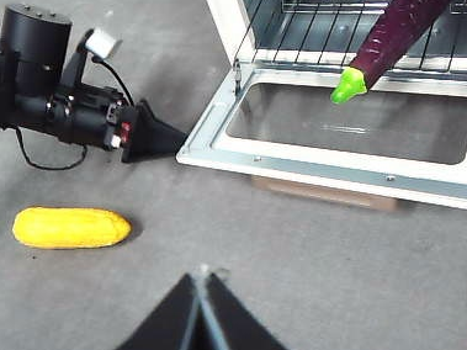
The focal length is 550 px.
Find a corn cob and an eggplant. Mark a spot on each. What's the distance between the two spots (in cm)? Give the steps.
Corn cob: pixel (72, 226), depth ~ 56.5 cm
Eggplant: pixel (406, 15), depth ~ 48.0 cm
Difference across the image ~ 36.1 cm
Depth difference = 56.5 - 48.0 = 8.5 cm
Distance = sqrt(difference across the image**2 + depth difference**2) = sqrt(36.1**2 + 8.5**2) = 37.1 cm
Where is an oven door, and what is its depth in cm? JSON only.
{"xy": [356, 164], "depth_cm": 50.6}
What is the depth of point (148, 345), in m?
0.093
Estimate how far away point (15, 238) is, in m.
0.633
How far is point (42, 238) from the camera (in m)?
0.576
